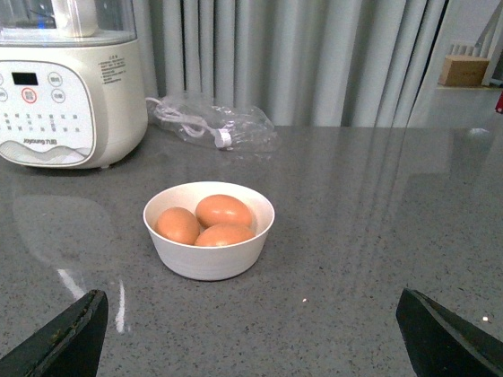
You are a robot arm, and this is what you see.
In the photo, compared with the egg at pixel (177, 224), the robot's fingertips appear lower.
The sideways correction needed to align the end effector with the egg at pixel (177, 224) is 0.044 metres left.
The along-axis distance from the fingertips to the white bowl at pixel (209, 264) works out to 0.159 metres.
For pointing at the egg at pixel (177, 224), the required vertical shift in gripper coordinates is down.
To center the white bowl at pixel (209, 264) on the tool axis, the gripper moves 0.015 metres left and 0.108 metres down.
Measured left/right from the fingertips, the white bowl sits 0.015 metres left.
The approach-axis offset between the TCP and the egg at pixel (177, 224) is 0.196 metres.
